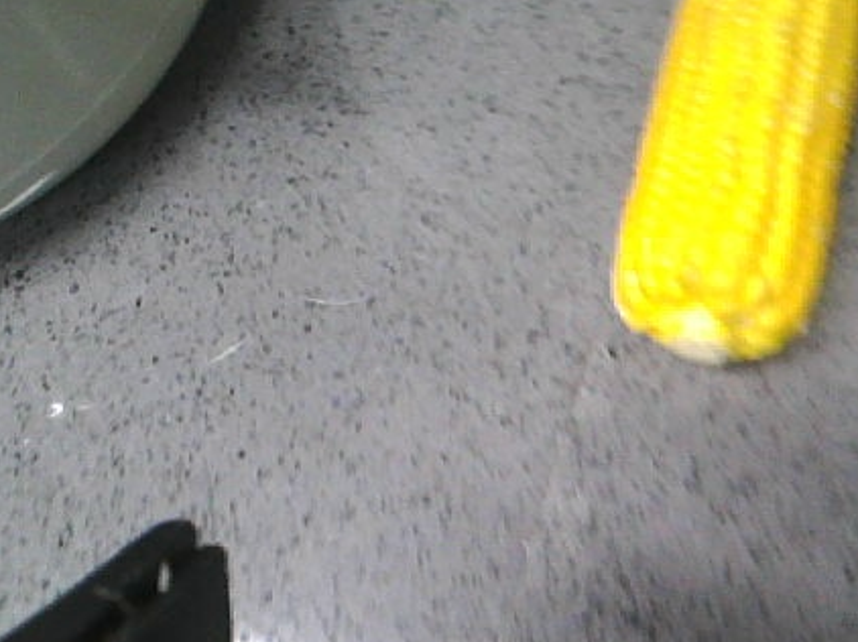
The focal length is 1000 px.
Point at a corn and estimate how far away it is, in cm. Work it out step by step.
Location: (728, 214)
Endpoints: (657, 80), (850, 117)
Apparent span = √((850 - 657)² + (117 - 80)²) = 197 px
True span ≈ 4.8 cm
Distance from the camera = focal length × true span / apparent span = 1000 × 4.8 / 197 = 24.4 cm
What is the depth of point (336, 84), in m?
0.303
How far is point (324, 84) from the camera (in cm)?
30.3
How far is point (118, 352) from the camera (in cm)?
28.1
